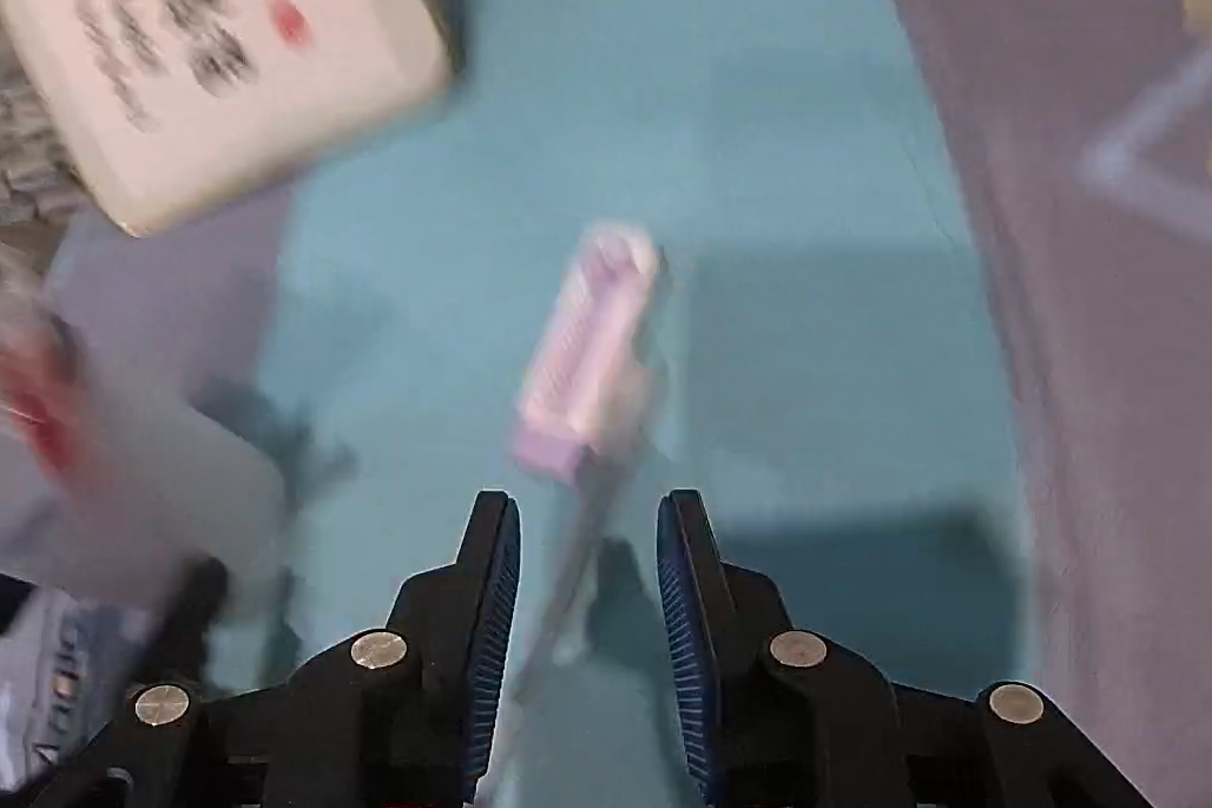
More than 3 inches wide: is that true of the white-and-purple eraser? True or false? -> False
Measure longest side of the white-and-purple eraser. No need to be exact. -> 3 inches or so.
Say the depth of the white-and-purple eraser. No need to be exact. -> It's roughly 8 inches from the lens.
